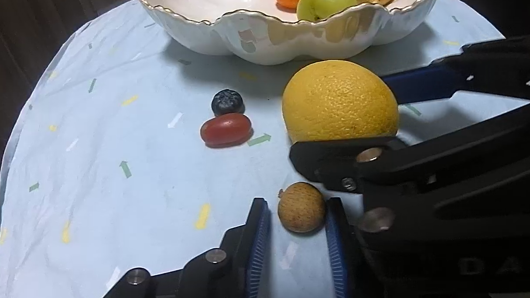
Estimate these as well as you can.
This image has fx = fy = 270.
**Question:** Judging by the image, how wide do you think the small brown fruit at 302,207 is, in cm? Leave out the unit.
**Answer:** 2.1

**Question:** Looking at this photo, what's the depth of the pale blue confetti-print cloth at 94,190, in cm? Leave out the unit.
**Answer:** 13.5

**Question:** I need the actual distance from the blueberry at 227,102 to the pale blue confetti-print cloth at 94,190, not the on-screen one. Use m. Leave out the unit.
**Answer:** 0.107

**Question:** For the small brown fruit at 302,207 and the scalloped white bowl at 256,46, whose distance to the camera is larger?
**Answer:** scalloped white bowl

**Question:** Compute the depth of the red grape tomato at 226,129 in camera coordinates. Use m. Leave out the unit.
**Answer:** 0.151

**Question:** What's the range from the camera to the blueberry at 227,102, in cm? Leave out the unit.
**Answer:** 16.5

